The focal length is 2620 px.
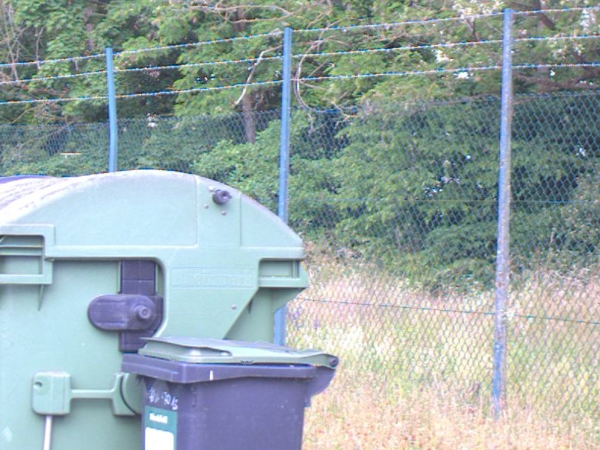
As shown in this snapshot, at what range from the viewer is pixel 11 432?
26.1 ft

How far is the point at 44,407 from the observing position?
8.00m

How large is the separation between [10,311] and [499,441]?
255 inches

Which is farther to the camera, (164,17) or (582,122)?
(164,17)

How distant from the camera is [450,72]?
3720 cm

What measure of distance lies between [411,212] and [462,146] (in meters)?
1.32

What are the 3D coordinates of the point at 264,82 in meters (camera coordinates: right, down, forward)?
(-0.62, -2.50, 46.22)

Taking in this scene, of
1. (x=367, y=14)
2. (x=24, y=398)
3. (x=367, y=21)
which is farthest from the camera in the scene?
(x=367, y=14)

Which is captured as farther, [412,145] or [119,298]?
[412,145]

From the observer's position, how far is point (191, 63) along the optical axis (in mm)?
51650

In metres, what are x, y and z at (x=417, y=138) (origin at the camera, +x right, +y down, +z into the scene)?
(1.89, -1.40, 42.38)

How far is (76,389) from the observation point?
26.1 ft

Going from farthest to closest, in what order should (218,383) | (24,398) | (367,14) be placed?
1. (367,14)
2. (24,398)
3. (218,383)

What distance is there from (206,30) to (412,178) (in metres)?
8.56

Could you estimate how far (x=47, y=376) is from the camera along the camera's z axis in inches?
314

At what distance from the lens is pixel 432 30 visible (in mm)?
38291

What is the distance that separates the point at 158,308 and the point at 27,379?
0.46 metres

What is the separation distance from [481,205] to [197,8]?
30.4ft

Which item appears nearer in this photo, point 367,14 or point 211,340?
point 211,340

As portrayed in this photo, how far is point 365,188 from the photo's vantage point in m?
41.7

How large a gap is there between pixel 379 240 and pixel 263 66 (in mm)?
3752

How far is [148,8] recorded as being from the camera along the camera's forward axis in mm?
47983

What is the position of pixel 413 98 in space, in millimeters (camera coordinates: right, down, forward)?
(1766, -1955, 40766)
